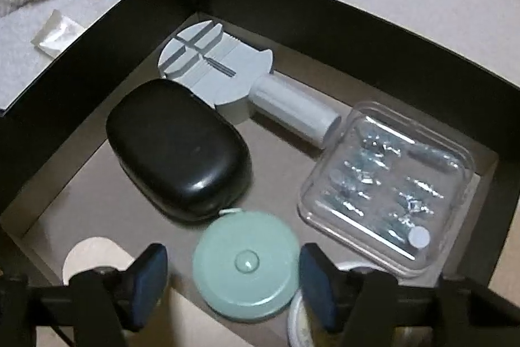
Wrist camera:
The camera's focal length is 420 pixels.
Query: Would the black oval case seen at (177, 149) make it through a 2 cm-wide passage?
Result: No.
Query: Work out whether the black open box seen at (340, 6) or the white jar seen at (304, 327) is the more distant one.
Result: The black open box.
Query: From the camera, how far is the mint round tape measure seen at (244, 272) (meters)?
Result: 0.173 m.
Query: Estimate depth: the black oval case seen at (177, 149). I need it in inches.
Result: 7.4 in.
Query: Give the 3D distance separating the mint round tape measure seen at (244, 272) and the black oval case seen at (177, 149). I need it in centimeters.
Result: 6.3 cm.
